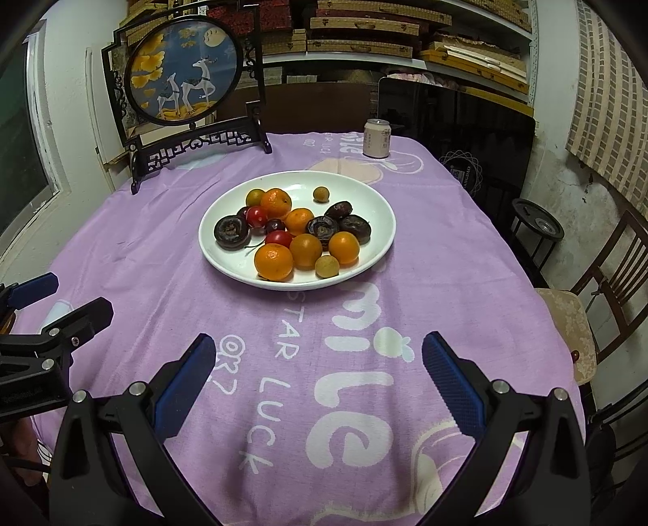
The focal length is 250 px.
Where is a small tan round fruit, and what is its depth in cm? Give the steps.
Pixel: (327, 267)
Opposite edges: (314, 266), (339, 266)
Apparent size = 339 - 314 = 25 px
True size ≈ 2.6 cm
Distance = focal length × true size / apparent size = 250 × 2.6 / 25 = 26.0 cm
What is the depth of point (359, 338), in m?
0.22
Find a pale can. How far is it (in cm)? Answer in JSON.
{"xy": [376, 128], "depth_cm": 50.0}
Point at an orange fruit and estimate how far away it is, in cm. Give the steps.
Pixel: (273, 260)
Opposite edges: (254, 262), (293, 262)
Apparent size = 293 - 254 = 39 px
True size ≈ 4.0 cm
Distance = focal length × true size / apparent size = 250 × 4.0 / 39 = 25.6 cm
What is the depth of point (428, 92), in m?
0.90
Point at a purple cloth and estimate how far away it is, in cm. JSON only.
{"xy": [320, 418], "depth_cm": 17.0}
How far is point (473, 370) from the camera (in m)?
0.07
